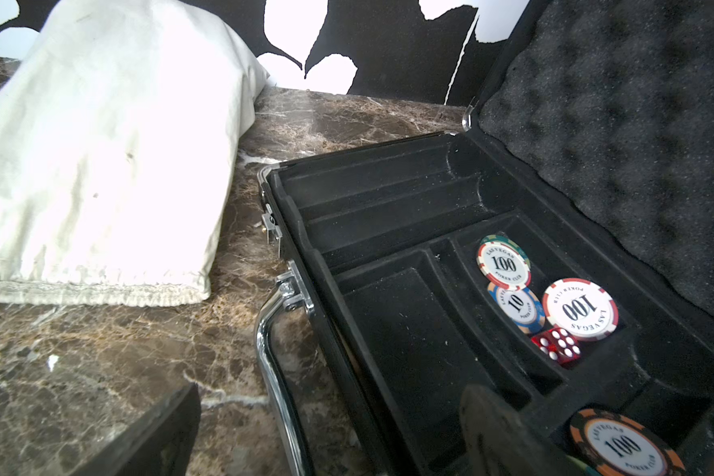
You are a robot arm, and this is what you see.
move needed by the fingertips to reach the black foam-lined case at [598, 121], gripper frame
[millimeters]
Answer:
194 to the right / 73 up / 149 forward
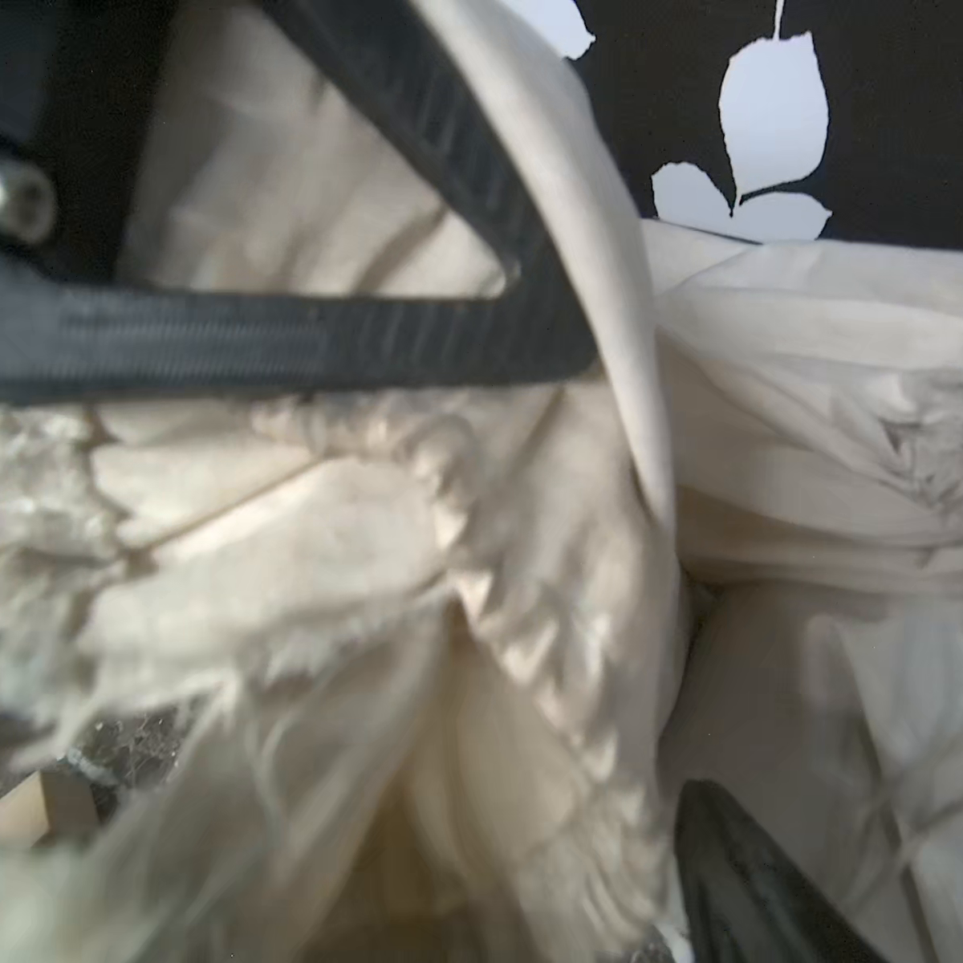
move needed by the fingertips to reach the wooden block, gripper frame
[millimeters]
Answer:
186 to the left / 123 down / 83 forward
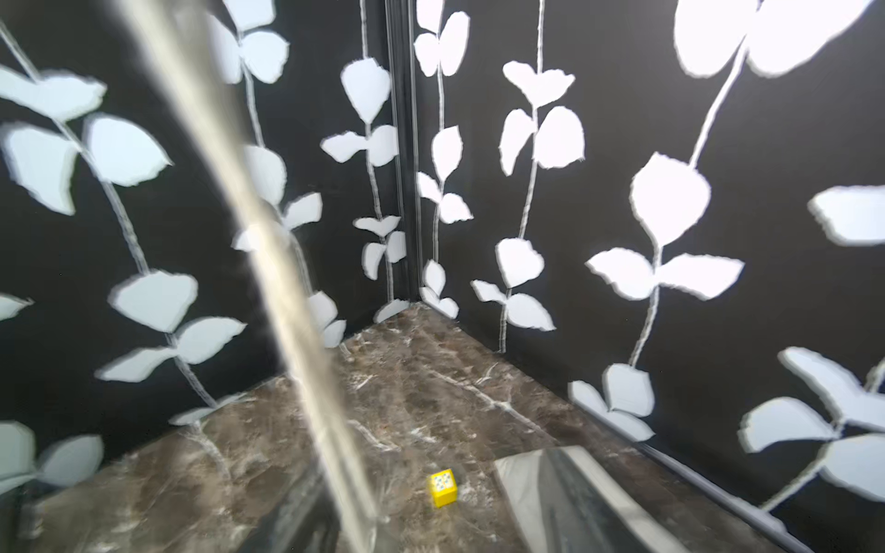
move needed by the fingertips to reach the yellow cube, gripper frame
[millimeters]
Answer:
6 to the right / 336 down / 199 forward
